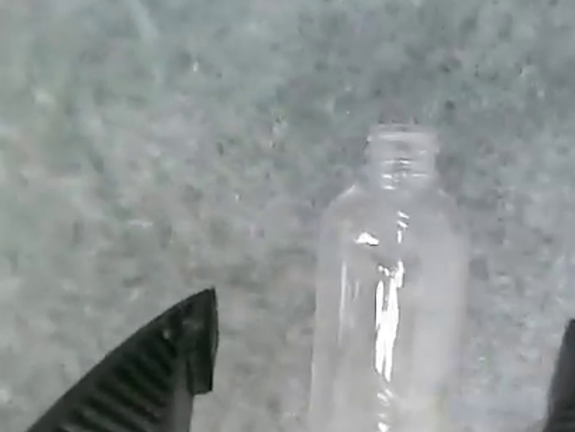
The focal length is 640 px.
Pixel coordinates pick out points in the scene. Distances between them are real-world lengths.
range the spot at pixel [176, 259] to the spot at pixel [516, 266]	4 inches
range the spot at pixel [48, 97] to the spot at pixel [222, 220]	2 inches
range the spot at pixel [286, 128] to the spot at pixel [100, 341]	3 inches
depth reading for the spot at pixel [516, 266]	8 inches
